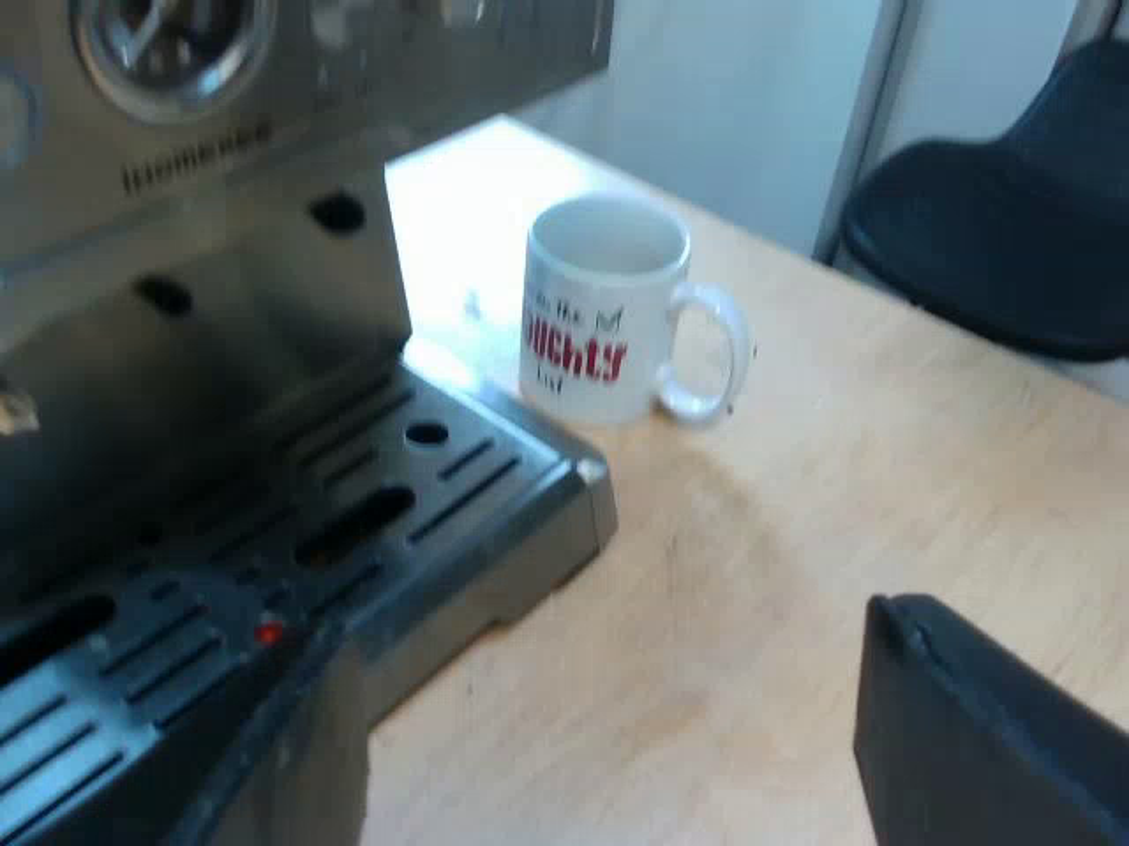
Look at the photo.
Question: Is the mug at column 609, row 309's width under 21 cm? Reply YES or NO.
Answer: YES

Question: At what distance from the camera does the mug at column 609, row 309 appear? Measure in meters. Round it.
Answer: The camera is 0.50 m from the mug at column 609, row 309.

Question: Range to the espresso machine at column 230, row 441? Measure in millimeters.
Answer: The depth is 442 mm.

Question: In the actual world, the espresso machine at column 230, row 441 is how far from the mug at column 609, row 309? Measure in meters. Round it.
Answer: Looks like 0.18 m.

